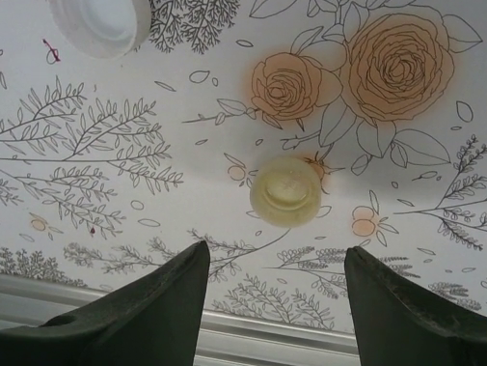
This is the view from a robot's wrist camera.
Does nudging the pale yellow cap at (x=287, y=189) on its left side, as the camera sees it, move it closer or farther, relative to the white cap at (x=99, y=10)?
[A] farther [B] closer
A
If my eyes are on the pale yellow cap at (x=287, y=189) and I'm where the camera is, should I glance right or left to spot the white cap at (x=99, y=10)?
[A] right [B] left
B
